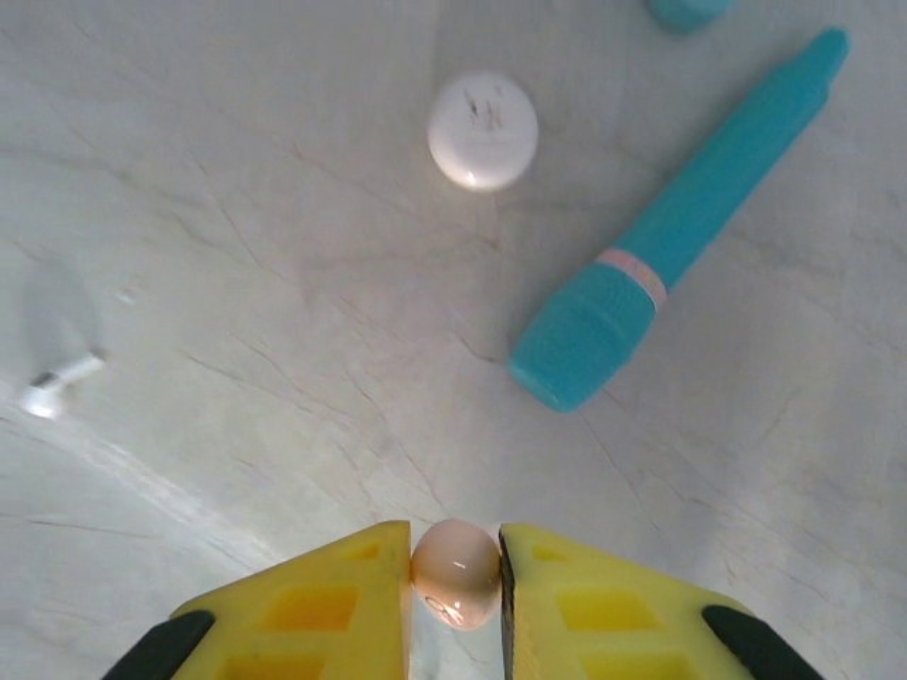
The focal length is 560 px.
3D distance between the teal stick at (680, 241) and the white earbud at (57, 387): 0.272 metres
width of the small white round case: 0.049 metres
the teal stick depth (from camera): 0.245 metres
